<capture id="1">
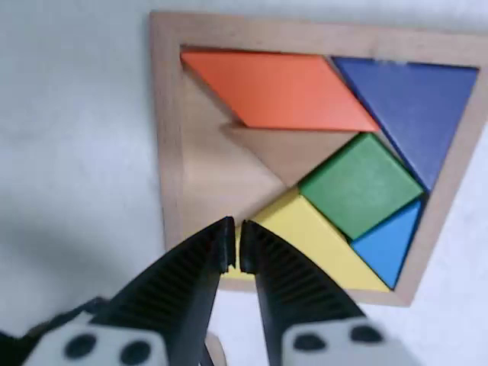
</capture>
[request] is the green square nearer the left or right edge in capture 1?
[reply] Right.
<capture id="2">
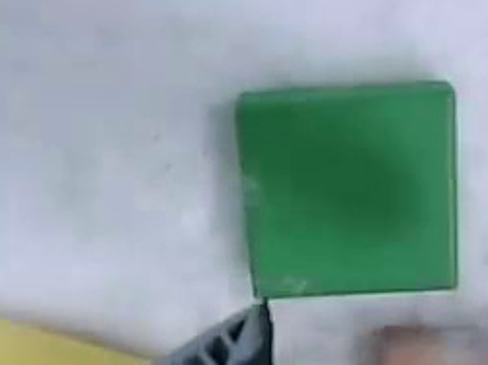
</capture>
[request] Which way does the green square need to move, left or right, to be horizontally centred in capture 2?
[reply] Left.
